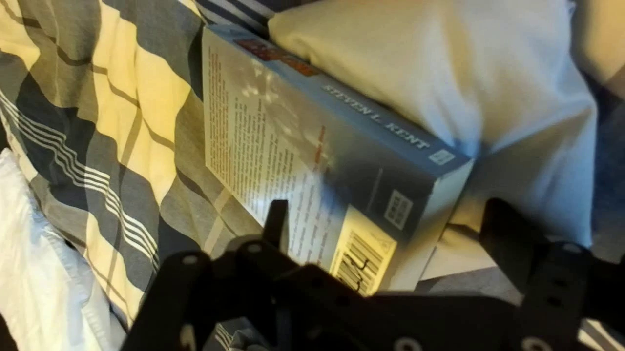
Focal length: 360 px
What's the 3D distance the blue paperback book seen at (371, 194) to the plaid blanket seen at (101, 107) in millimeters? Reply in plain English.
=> About 378 mm.
